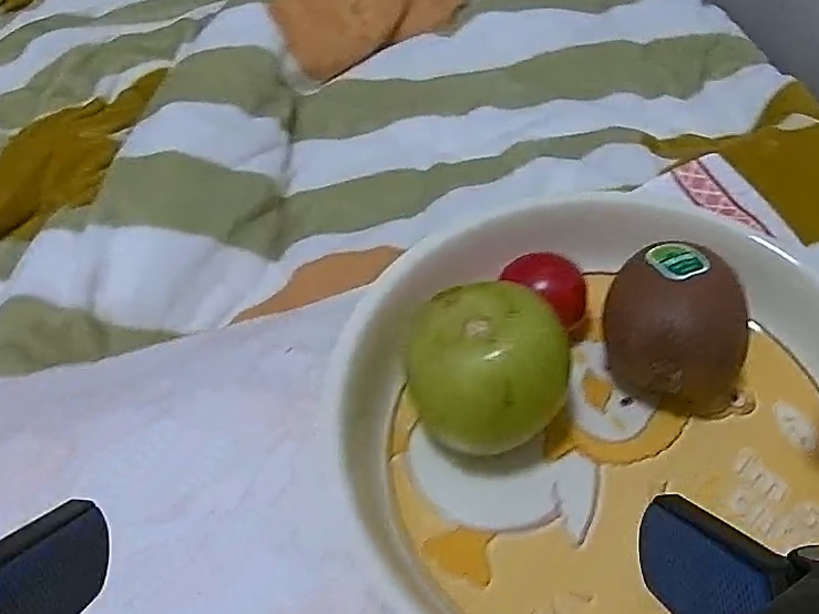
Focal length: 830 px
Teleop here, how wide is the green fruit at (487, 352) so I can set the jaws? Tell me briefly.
From the image, the width of the green fruit at (487, 352) is estimated at 4.9 cm.

